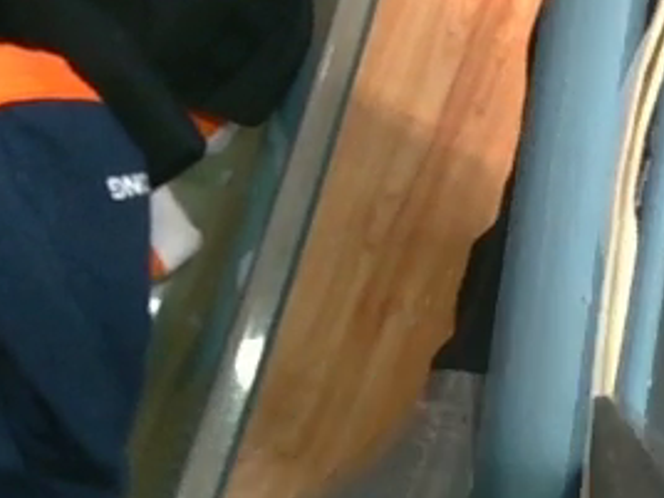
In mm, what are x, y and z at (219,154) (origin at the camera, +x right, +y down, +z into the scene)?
(-40, -35, 420)

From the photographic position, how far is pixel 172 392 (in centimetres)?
36.0

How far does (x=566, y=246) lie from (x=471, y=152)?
1.176 ft

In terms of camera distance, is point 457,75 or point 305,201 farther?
point 457,75

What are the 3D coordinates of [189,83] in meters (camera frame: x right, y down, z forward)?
(-0.047, -0.057, 0.383)

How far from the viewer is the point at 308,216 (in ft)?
1.156

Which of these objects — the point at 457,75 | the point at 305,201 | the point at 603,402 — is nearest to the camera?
the point at 603,402

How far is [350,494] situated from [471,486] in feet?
0.042

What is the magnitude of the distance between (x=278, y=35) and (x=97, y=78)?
0.067 meters

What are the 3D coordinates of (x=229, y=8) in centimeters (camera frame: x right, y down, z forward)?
(-3.2, -8.0, 37.2)

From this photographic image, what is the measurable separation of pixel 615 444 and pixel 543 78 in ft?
0.136

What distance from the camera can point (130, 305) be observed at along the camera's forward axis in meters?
0.327

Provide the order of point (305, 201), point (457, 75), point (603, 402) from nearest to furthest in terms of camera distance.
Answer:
point (603, 402)
point (305, 201)
point (457, 75)

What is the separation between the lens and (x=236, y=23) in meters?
0.378

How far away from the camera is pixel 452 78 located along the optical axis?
18.84 inches

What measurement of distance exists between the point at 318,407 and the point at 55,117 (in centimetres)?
15.2

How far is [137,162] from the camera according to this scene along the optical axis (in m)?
0.351

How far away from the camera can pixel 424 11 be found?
0.487m

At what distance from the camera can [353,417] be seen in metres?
0.419

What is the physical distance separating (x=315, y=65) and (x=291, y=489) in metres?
0.155

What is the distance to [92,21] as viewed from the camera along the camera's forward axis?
14.16 inches

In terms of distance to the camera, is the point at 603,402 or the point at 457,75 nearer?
the point at 603,402
